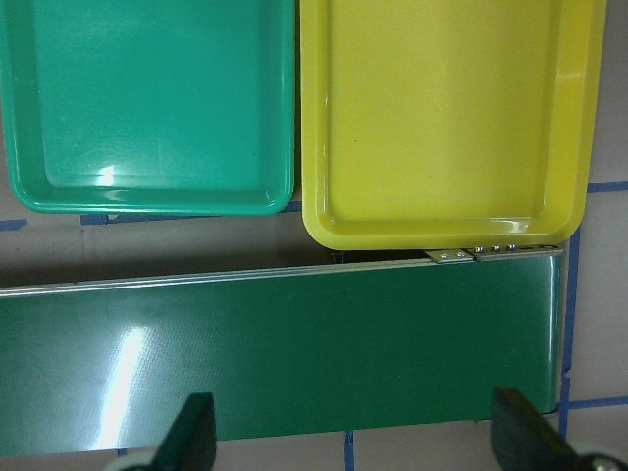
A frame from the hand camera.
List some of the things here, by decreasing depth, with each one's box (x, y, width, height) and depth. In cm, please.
1. yellow plastic tray: [300, 0, 305, 249], 43.4 cm
2. green plastic tray: [0, 0, 295, 215], 42.0 cm

